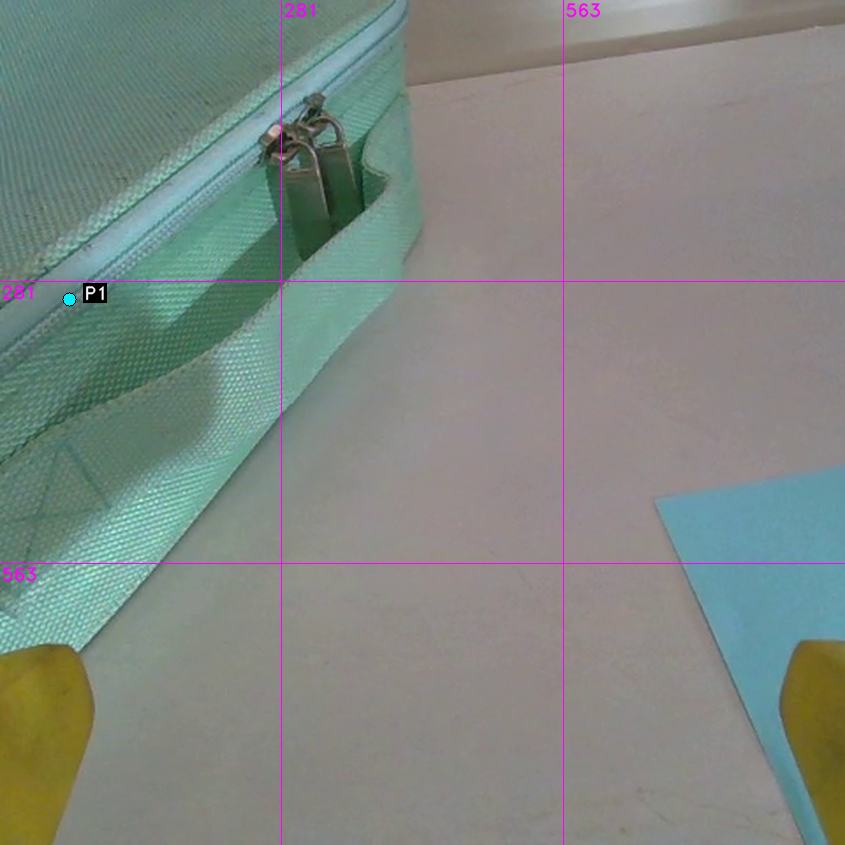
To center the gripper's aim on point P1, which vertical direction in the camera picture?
up
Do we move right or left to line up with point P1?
left
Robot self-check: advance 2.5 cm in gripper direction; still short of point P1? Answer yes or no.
yes
